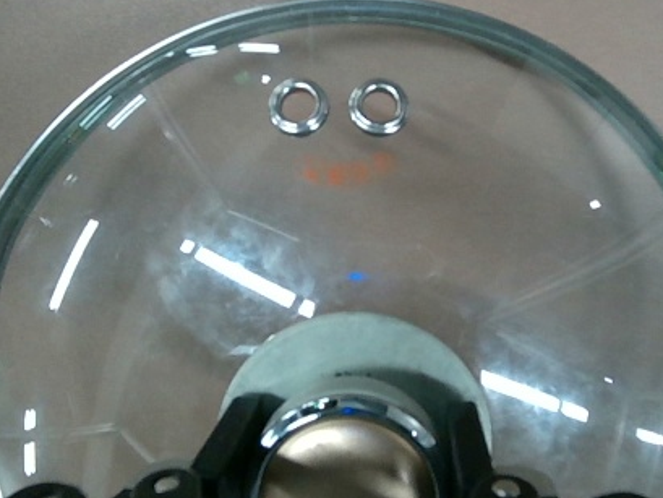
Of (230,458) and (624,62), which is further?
(624,62)

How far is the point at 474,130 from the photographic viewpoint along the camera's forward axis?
20.3cm

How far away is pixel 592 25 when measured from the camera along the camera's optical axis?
0.632 ft

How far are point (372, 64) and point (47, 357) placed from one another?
0.151m

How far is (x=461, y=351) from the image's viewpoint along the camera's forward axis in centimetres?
21.7

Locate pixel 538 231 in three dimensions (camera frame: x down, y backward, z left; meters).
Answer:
(-0.006, -0.208, -0.071)

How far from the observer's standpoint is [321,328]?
6.30 inches

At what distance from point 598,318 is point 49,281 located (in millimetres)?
189

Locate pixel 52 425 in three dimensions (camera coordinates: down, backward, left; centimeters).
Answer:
(6.2, -23.3, 9.7)

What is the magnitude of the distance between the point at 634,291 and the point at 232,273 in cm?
13.9

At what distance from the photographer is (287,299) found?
0.732 feet

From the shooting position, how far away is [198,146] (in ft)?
0.695

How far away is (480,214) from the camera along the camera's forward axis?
0.687 feet

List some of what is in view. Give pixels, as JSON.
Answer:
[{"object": "round glass", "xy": [355, 226]}]

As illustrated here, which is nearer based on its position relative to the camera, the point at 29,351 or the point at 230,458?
the point at 230,458

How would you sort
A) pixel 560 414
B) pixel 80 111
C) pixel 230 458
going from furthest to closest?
pixel 560 414, pixel 80 111, pixel 230 458

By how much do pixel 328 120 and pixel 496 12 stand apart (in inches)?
2.55

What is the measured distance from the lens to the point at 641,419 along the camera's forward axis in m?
0.210
